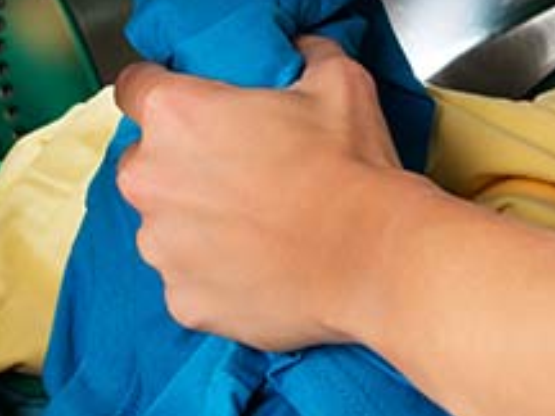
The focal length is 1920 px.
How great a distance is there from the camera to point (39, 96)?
1.29m

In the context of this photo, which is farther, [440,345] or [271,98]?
[271,98]

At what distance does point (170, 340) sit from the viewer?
101cm

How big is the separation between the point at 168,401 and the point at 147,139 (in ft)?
0.61

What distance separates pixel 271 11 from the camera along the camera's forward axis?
37.5 inches

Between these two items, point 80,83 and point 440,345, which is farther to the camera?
point 80,83

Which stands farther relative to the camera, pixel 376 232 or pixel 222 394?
pixel 222 394

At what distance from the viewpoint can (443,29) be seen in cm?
123

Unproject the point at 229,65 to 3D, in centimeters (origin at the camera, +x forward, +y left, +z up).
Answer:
(93, 2, 7)

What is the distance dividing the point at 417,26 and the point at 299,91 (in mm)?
387

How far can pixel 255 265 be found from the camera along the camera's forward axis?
805mm

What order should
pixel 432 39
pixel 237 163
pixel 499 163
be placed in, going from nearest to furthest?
1. pixel 237 163
2. pixel 499 163
3. pixel 432 39

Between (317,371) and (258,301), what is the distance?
0.06m

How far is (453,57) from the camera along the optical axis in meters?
1.23

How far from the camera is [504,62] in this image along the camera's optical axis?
1.23m

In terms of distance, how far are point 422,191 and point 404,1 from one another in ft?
1.65

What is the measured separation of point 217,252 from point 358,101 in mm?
98

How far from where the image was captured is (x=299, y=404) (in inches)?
34.3

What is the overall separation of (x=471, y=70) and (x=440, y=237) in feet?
1.76

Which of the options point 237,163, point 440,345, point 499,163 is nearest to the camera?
point 440,345

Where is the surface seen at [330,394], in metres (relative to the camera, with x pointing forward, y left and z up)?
(0.86, -0.02, -0.08)

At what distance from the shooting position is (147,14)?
995 millimetres

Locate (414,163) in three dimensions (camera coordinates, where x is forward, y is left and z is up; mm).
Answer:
(993, -70, 23)
